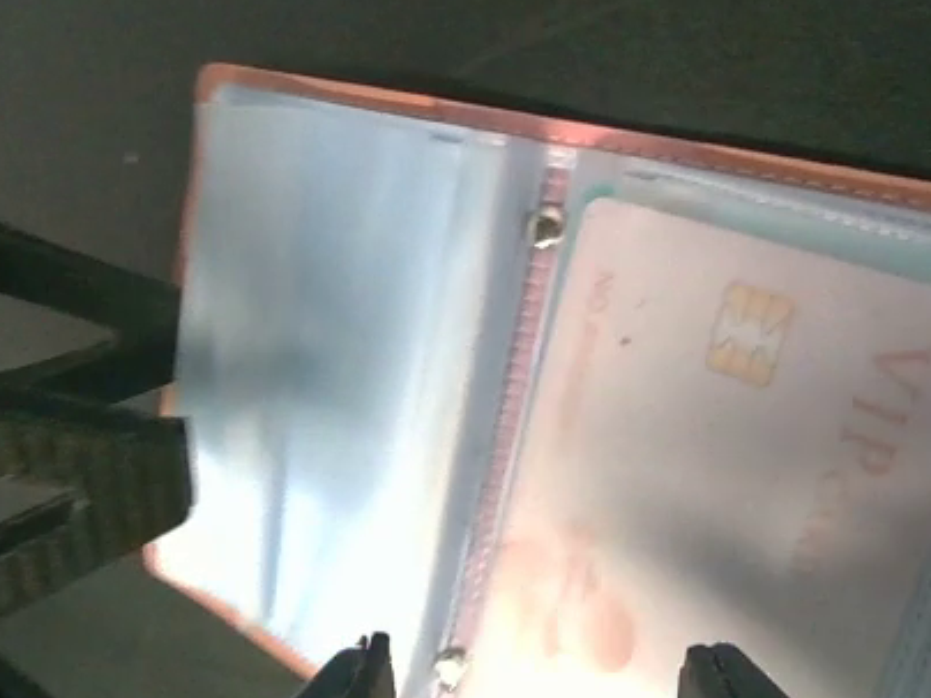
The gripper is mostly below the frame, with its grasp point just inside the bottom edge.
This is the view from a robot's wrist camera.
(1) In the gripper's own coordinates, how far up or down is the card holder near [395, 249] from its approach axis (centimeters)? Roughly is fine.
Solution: It's 3 cm up.
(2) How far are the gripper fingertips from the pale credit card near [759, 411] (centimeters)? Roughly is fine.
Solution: The gap is 4 cm.
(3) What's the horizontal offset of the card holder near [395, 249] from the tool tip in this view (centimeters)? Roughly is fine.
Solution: Close to 2 cm to the left.
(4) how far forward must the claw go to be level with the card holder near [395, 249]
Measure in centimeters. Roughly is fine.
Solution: 7 cm.
